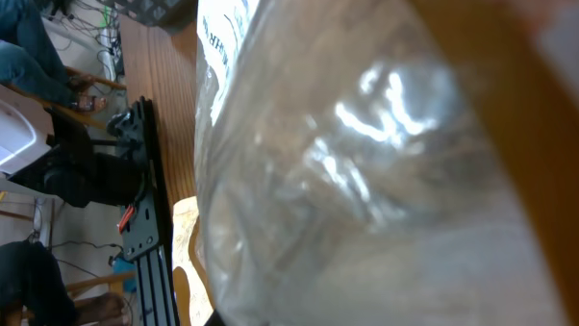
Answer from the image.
Tell me whether the surface at column 65, row 218 is closer to the camera than the surface at column 80, row 6. Return a boolean.
True
How far back from the lens is the surface at column 83, row 147 in metres?
0.356
What's the camera's distance to the surface at column 150, row 259 in metres?
0.404
Estimate the distance between the camera and the surface at column 11, row 81. Use metres.
1.533
In the actual world, the surface at column 11, row 81 is how far from the surface at column 65, row 218 in metres?
1.298
How far away does the surface at column 124, row 181 sit from the point where this was shot in metres?
0.405
